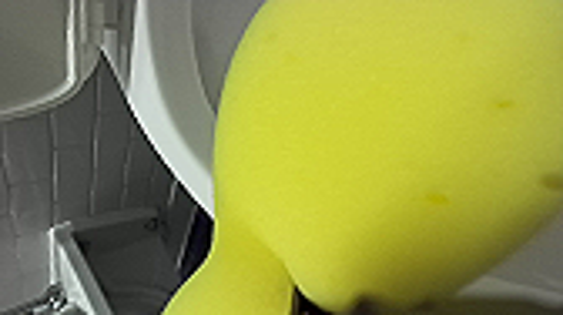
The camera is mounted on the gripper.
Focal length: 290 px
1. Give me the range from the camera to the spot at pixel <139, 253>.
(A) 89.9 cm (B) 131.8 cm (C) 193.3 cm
A
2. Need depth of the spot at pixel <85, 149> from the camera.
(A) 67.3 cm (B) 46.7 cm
A
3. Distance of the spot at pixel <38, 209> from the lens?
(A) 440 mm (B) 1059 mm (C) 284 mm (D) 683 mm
D
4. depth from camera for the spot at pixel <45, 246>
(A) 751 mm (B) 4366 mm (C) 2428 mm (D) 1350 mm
A
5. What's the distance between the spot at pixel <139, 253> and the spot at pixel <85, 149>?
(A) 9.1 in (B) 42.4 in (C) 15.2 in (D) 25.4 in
C
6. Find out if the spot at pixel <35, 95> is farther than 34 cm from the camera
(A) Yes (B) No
B
